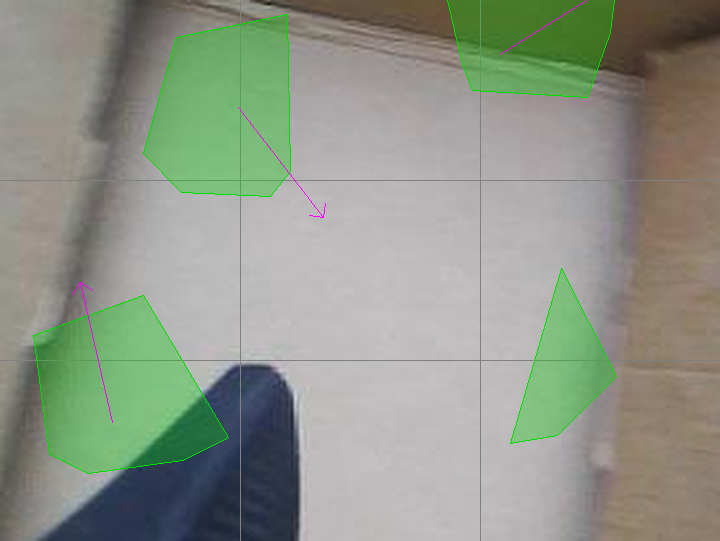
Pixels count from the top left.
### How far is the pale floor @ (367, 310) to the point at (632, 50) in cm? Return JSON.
{"estimate_cm": 11.0}

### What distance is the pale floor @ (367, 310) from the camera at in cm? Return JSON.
{"estimate_cm": 38.3}

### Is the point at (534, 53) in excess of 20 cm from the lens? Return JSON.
{"estimate": true}

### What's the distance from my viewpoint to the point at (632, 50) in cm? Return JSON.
{"estimate_cm": 36.9}

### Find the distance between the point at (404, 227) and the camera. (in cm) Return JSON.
{"estimate_cm": 38.5}

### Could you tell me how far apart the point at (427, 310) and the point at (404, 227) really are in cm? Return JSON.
{"estimate_cm": 2.6}

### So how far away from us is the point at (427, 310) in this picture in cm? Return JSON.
{"estimate_cm": 38.1}

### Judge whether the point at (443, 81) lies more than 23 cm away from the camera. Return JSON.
{"estimate": true}

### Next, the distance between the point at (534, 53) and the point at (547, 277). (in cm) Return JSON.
{"estimate_cm": 6.9}

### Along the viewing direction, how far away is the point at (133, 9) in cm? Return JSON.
{"estimate_cm": 40.0}

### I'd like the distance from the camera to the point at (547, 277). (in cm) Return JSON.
{"estimate_cm": 37.9}

